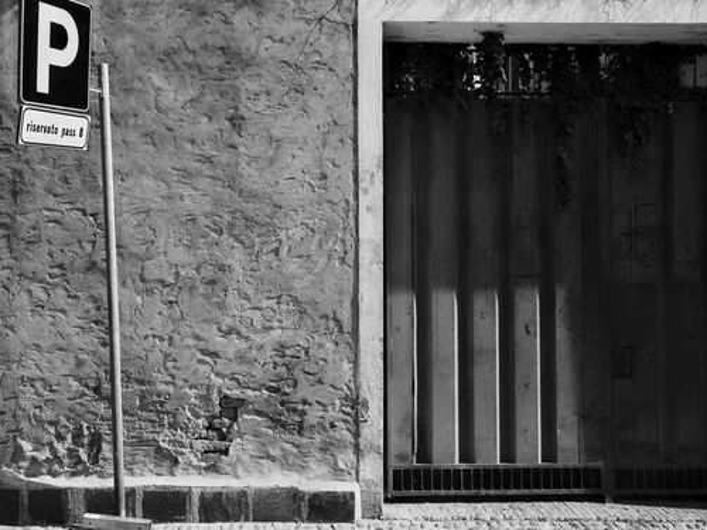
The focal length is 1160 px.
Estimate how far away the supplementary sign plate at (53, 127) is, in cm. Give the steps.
Edge pixels: (18, 124), (89, 131)
Real span ≈ 34.2 cm
Span in the image = sqrt((89 - 18)^2 + (131 - 124)^2) = 71 px
Depth = focal length * real span / span in the image = 1160 * 34.2 / 71 = 558.8 cm
